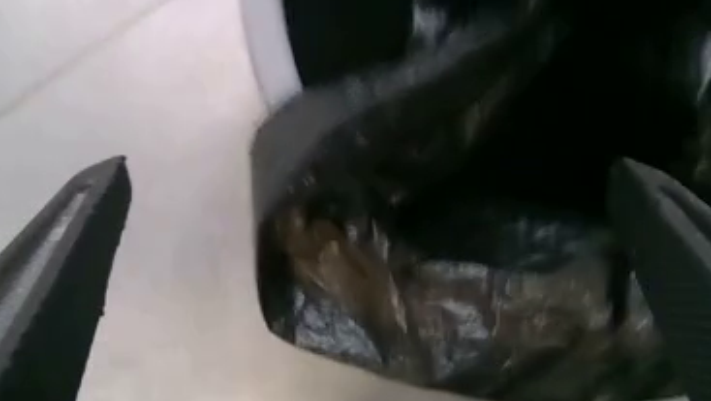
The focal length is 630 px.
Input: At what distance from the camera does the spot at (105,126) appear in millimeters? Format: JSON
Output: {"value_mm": 400}
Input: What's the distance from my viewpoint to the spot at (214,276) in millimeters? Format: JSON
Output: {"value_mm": 420}
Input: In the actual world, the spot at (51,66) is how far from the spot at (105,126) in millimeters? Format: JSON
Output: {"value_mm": 50}
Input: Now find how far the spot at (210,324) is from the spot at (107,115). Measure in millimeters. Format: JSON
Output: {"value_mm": 153}
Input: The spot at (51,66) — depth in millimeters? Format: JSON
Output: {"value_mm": 392}
